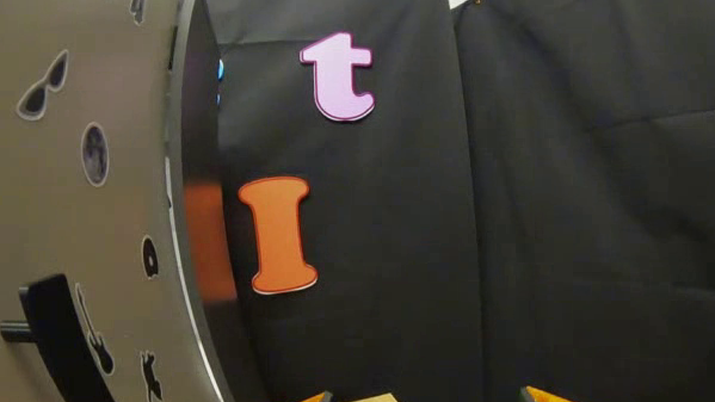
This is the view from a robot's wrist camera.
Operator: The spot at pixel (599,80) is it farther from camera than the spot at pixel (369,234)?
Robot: No
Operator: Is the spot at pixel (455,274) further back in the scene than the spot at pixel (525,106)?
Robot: Yes
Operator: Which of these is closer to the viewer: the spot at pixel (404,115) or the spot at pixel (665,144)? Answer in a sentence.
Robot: Between the spot at pixel (404,115) and the spot at pixel (665,144), the lens is nearest to the spot at pixel (665,144).
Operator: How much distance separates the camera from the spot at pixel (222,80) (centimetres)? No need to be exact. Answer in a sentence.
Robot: Along the camera's viewing axis, the spot at pixel (222,80) is 34 centimeters out.
